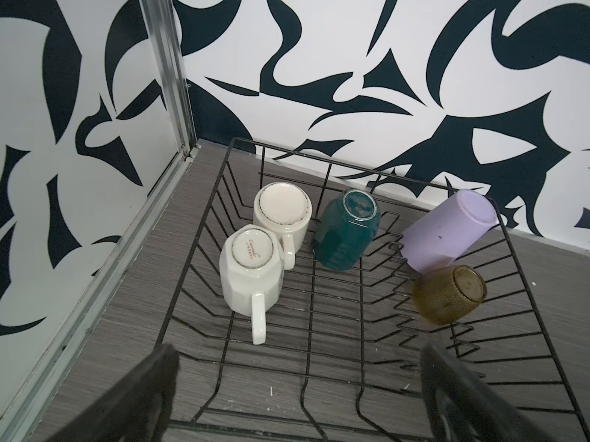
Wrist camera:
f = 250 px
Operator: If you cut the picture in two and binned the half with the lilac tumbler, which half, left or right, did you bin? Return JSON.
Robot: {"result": "right"}
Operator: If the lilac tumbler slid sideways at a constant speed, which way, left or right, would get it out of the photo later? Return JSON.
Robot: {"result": "left"}
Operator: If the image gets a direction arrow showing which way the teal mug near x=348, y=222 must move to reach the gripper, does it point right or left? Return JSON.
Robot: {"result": "left"}
